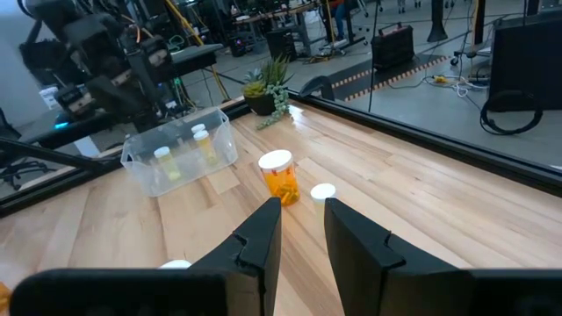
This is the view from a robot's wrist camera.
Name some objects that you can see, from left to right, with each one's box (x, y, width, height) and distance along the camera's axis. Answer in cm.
green potted plant: [242, 68, 34, 48]; 69.3 cm
green potted plant: [247, 57, 45, 72]; 68.7 cm
orange pill bottle: [258, 150, 42, 56]; 36.5 cm
black computer monitor: [487, 10, 75, 101]; 173.6 cm

